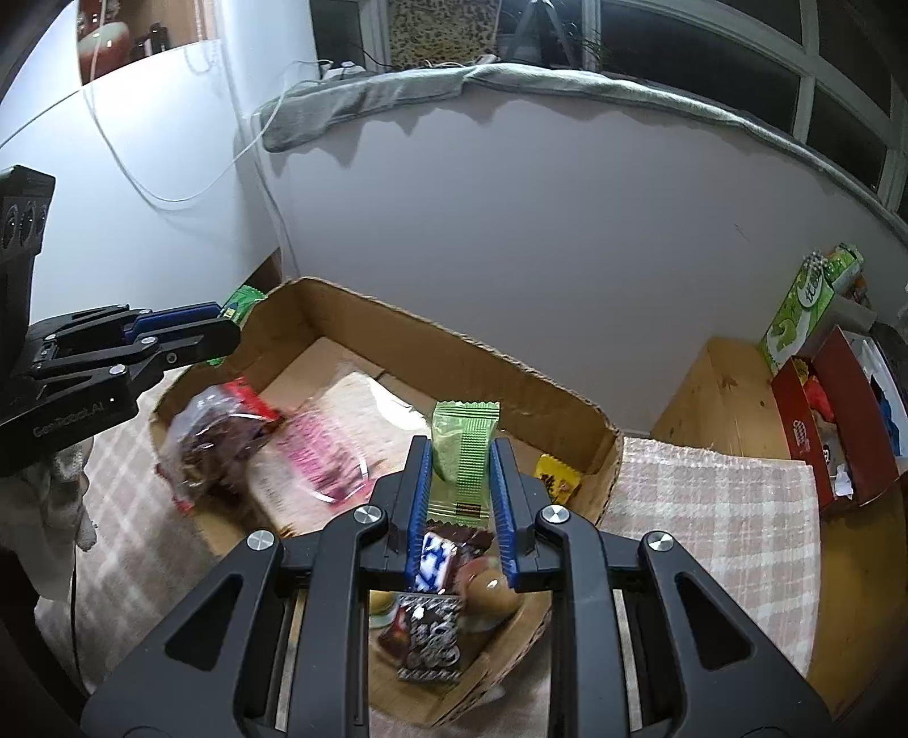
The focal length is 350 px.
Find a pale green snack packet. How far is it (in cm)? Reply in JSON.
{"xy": [465, 429], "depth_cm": 12.3}
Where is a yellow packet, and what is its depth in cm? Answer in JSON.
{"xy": [562, 480], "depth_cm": 18.2}
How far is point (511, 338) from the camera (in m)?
0.745
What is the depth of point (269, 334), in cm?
25.1
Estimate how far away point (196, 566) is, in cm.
16.0
